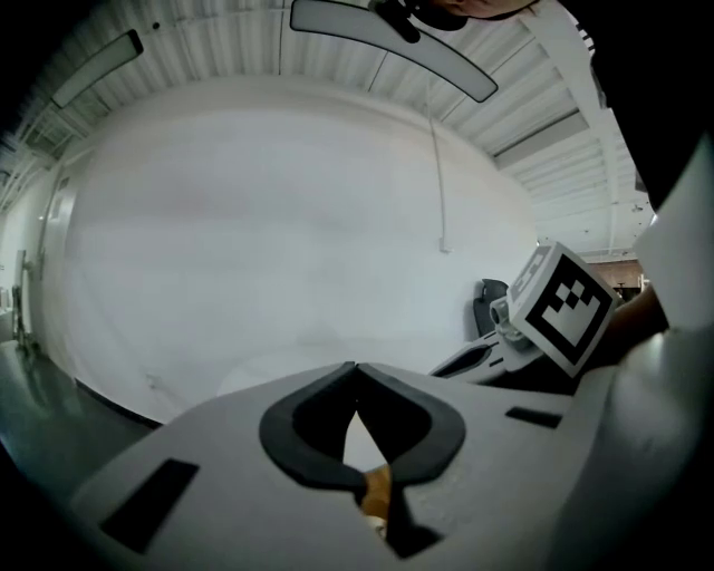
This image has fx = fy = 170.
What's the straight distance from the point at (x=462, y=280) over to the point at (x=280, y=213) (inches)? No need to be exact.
49 inches

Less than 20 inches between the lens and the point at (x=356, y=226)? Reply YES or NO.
NO

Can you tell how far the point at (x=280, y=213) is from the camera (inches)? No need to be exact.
30 inches

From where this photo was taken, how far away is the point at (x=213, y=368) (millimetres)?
630 millimetres

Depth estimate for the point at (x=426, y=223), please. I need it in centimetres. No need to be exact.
103 centimetres

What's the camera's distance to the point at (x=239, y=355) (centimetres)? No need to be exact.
68 centimetres

